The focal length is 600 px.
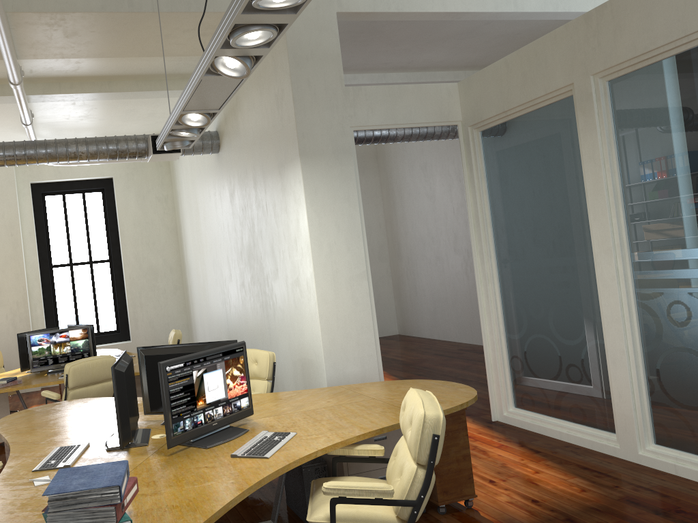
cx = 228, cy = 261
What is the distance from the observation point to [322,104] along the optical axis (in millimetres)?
5704

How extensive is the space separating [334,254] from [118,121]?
551cm

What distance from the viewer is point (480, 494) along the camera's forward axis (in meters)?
4.29

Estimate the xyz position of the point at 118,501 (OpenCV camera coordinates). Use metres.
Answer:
(-0.44, 0.96, 2.42)

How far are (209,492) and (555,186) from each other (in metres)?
4.03

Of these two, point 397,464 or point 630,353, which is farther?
point 630,353

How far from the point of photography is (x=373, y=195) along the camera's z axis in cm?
1344

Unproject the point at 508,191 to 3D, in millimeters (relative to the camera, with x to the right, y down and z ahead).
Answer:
(2624, -653, 5653)

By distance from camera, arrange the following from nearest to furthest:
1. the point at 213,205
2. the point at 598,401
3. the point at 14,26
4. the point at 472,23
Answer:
the point at 598,401 < the point at 14,26 < the point at 472,23 < the point at 213,205

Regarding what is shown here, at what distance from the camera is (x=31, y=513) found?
2.86 m

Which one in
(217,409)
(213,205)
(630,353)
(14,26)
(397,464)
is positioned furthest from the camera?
(213,205)

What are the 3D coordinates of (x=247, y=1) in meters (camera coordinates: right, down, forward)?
(0.08, -1.09, 2.53)

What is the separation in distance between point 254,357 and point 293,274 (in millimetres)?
974

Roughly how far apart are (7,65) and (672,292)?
5.90m

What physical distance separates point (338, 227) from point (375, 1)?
7.43 feet

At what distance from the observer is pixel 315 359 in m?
5.76

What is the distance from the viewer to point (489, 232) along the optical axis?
19.5 feet

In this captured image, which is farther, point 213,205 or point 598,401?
point 213,205

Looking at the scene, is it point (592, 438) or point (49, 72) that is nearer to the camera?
point (592, 438)

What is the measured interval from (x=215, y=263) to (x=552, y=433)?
5253 mm

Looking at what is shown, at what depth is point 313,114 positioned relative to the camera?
568 centimetres

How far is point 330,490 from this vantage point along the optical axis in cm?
291

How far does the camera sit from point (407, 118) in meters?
5.92
